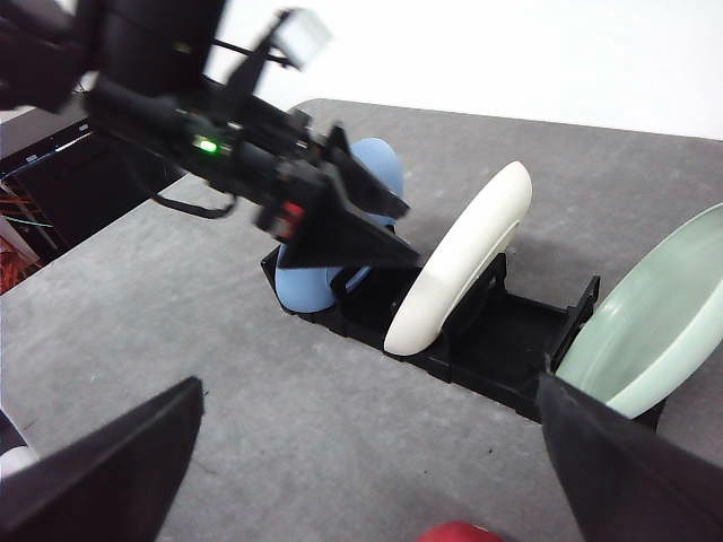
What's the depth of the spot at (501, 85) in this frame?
I'd estimate 814 mm.
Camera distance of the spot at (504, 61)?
It's about 783 mm away.
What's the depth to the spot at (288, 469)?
That's 452 mm.
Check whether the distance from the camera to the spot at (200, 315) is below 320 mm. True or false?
false
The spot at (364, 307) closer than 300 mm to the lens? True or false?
false
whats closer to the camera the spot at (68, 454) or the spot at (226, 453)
That's the spot at (68, 454).
